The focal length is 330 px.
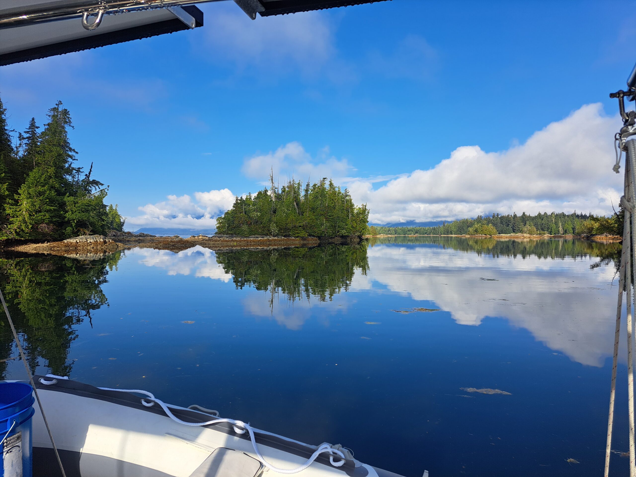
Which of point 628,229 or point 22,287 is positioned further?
point 22,287

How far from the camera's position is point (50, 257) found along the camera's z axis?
2217 cm

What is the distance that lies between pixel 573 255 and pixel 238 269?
79.6ft

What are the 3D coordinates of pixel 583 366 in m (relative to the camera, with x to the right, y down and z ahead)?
(3.68, 1.78, 4.63)

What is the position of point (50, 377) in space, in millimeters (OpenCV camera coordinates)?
(-2156, 1120, 2684)

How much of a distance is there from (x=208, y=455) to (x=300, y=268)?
13845mm

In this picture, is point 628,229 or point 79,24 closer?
point 628,229

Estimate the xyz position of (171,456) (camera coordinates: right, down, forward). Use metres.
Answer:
(-0.93, 1.38, 2.10)

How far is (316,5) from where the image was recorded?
2604mm

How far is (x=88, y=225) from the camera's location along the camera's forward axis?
1422 inches

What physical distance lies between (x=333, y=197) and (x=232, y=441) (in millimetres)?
64955

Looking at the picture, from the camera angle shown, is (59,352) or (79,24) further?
(59,352)

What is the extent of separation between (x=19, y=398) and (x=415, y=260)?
20479mm

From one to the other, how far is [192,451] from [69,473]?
99 centimetres

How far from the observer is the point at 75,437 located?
7.52 ft

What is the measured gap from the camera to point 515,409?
3490 millimetres

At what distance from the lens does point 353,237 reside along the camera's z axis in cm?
6656

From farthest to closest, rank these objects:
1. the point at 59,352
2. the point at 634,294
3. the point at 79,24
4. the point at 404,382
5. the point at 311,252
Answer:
the point at 311,252 → the point at 59,352 → the point at 404,382 → the point at 79,24 → the point at 634,294

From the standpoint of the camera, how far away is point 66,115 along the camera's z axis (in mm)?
41812

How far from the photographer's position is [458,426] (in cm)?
318

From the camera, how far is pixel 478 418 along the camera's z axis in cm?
330

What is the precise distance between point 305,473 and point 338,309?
5958mm

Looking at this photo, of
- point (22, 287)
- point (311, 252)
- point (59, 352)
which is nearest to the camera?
point (59, 352)
